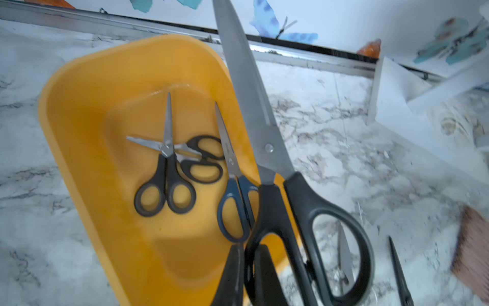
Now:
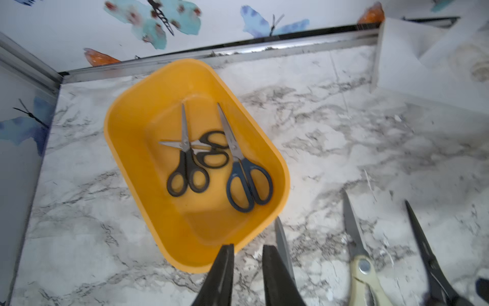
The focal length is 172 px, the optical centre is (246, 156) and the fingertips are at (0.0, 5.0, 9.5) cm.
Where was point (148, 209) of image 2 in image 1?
[101, 231]
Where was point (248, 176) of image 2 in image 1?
[246, 198]
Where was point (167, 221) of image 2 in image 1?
[130, 251]
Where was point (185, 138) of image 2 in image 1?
[168, 139]
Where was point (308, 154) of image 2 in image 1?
[308, 179]
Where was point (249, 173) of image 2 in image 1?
[247, 194]
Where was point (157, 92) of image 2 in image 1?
[134, 69]
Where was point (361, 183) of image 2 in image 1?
[354, 216]
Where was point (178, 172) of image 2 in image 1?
[153, 182]
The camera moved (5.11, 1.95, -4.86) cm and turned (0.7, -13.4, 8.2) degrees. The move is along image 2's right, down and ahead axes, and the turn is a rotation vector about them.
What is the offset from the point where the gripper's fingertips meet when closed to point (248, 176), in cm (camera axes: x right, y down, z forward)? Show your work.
In image 1: (246, 198)
Lens distortion: small
With the camera's turn undone = (246, 198) rotated by (-0.7, 13.4, -8.2) degrees = (293, 198)
Disparity in x = 293 - 248 = 45 px
Pixels from centre = 293 - 246 = 47 px
Depth = (focal length * move right - pixels from centre * move ahead) / disparity = (172 * 5.11 - 47 * (-4.86)) / 45 = (878.92 - (-228.42)) / 45 = 1107.34 / 45 = 24.6 cm
Right of the camera ~ 0.3 cm
Down from the camera ~ 2.7 cm
Offset = (right, down, depth) - fingertips = (0.3, 2.7, 24.6) - (0.0, 5.0, 9.5) = (0.3, -2.3, 15.1) cm
Would the fingertips close on that exact spot? no
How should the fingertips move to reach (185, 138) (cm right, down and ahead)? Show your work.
In image 1: (168, 139)
Lens distortion: small
With the camera's turn undone = (168, 139) rotated by (-0.7, 13.4, -8.2) degrees = (211, 150)
Disparity in x = 211 - 185 = 26 px
Pixels from centre = 211 - 246 = -35 px
Depth = (focal length * move right - pixels from centre * move ahead) / disparity = (172 * 5.11 - (-35) * (-4.86)) / 26 = (878.92 - 170.1) / 26 = 708.82 / 26 = 27.3 cm
Right of the camera ~ -9.7 cm
Down from the camera ~ -2.6 cm
Offset = (right, down, depth) - fingertips = (-9.7, -2.6, 27.3) - (0.0, 5.0, 9.5) = (-9.7, -7.6, 17.8) cm
Would the fingertips close on that exact spot? no
